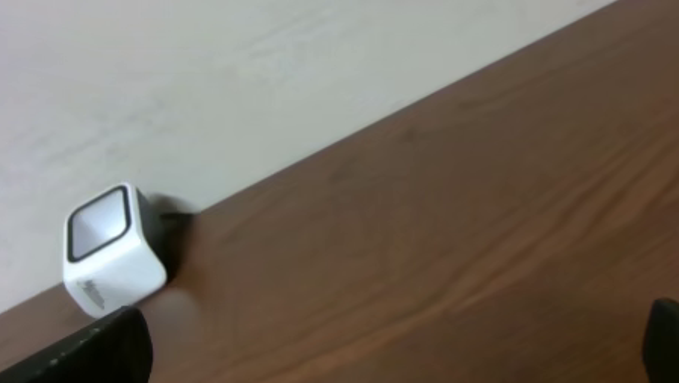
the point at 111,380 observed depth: 8.7 cm.
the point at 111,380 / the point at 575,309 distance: 25.8 cm.
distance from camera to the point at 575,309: 27.4 cm.
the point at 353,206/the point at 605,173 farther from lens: The point at 353,206.
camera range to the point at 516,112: 47.5 cm.
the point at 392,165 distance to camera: 50.4 cm.
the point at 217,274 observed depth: 49.6 cm.
